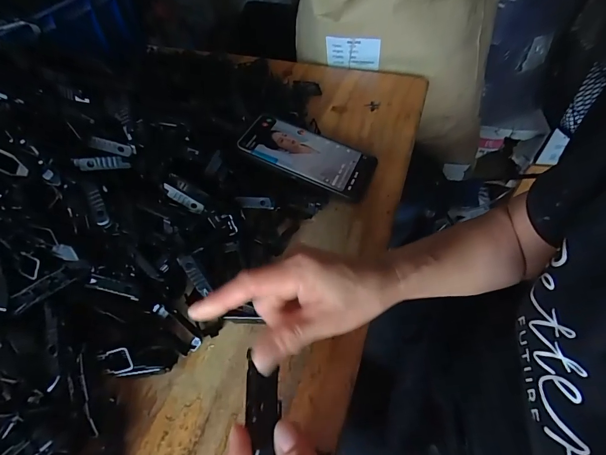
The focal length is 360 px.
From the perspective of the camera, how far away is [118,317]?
30.5cm

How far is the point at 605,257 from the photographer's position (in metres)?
0.204

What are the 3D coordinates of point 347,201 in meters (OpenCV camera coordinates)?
(0.050, -0.030, 0.407)

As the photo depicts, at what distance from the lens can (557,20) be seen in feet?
2.532

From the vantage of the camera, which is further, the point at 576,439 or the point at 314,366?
the point at 314,366

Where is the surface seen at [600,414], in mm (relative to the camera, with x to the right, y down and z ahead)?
(160, 100, 192)

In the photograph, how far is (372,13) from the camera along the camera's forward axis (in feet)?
1.816

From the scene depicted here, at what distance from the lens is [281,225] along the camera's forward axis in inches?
15.79

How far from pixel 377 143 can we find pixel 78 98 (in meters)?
0.344

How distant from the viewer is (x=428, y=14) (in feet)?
1.809

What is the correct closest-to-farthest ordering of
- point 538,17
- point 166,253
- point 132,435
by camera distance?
1. point 132,435
2. point 166,253
3. point 538,17

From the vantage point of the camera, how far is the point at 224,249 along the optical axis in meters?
0.345

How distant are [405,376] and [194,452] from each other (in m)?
0.247

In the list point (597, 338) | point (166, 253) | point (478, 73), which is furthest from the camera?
point (478, 73)

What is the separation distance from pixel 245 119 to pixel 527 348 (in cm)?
37.1

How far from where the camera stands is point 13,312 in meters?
0.286

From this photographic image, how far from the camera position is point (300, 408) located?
0.277 meters

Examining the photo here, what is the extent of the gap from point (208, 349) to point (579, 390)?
0.265 m

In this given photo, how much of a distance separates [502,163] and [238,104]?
2.717 ft

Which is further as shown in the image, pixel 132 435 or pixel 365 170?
pixel 365 170

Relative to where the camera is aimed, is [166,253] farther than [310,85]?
No

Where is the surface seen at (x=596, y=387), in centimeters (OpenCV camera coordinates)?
(16.1, 8.7, 19.5)
